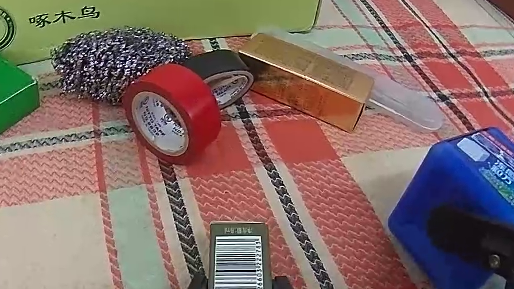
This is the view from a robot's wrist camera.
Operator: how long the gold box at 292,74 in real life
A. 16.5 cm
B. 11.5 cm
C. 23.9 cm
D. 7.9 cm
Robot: D
